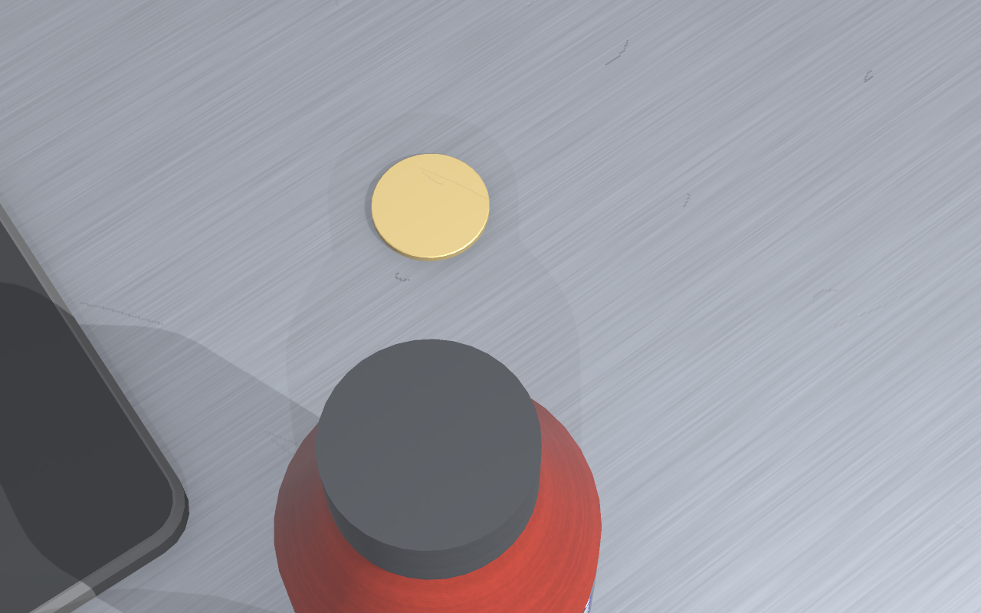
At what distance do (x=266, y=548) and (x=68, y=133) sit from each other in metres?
0.106

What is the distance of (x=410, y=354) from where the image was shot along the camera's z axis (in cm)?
23.4

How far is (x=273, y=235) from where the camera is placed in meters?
0.366

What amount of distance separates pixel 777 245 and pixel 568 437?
0.384 feet

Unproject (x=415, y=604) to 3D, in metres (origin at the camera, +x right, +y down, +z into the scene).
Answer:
(-0.010, 0.041, 0.239)

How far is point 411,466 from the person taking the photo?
0.227 metres

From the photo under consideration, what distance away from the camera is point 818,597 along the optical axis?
331 millimetres

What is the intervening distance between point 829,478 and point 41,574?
15.4 centimetres

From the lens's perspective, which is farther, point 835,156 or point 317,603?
point 835,156

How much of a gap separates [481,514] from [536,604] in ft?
0.091

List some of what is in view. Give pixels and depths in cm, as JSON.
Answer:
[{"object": "coin", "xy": [430, 207], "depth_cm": 36.6}]

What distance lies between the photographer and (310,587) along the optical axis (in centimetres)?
24.9

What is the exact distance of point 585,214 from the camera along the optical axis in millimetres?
367

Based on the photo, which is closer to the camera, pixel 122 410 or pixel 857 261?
pixel 122 410

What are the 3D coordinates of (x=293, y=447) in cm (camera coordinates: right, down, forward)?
(-3.9, 2.8, 34.5)

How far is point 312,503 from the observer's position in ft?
0.809

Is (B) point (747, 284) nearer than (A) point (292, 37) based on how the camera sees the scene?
Yes

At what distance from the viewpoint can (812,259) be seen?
0.362 meters
